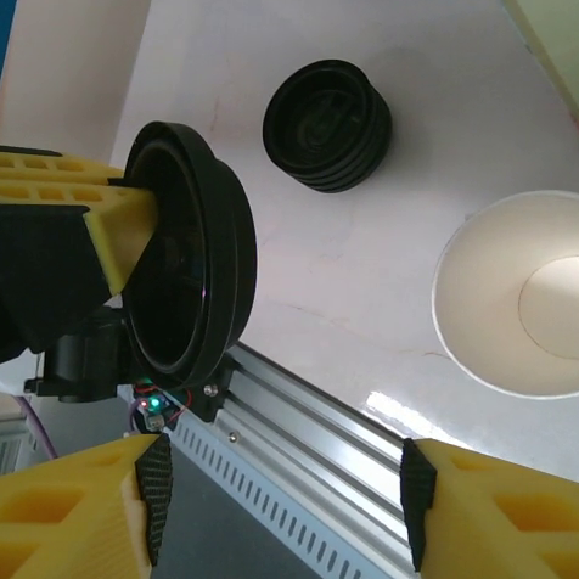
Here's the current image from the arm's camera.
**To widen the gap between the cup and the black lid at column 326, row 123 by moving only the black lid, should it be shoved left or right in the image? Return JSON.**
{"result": "left"}

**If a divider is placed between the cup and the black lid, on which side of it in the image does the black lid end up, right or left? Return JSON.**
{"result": "left"}

